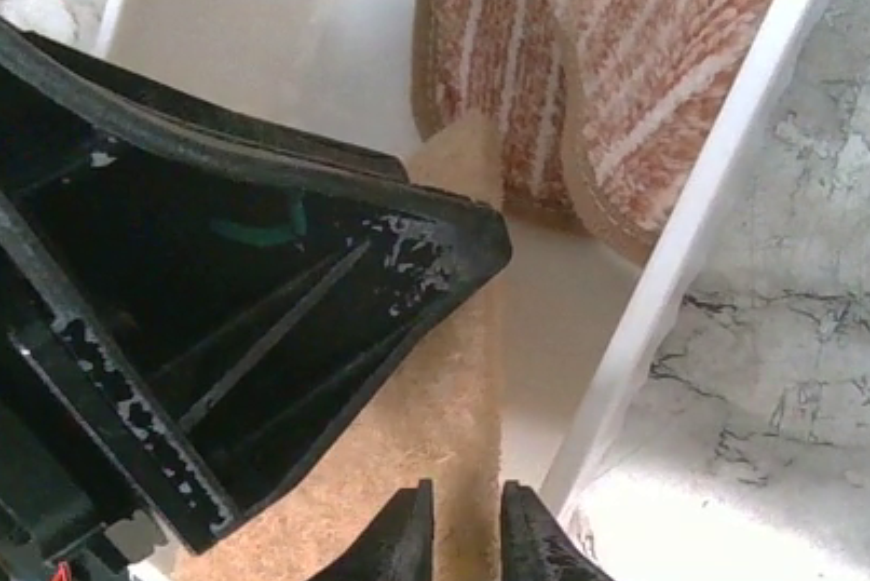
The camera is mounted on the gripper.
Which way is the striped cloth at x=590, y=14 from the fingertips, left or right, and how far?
Something like 0.029 m right.
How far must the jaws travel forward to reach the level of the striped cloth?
About 0.093 m along the axis.
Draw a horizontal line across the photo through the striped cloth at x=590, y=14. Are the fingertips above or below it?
In the photo, the fingertips are below the striped cloth at x=590, y=14.
